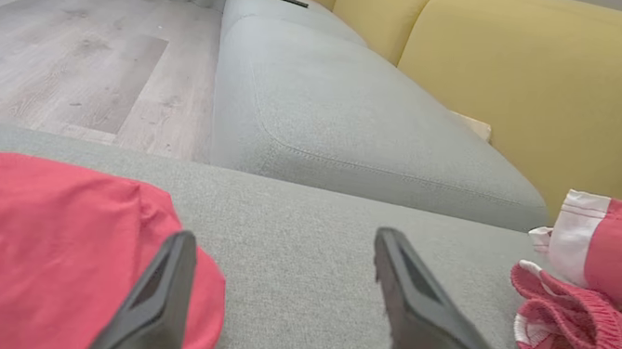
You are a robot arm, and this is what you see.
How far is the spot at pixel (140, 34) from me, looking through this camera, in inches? 88.2
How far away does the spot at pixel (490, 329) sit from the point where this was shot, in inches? 12.7
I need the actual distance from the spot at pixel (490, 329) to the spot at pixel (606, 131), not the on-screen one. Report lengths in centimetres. 65.1
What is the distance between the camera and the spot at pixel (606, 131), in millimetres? 814
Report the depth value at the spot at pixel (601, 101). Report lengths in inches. 33.2
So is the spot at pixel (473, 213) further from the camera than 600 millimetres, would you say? Yes.
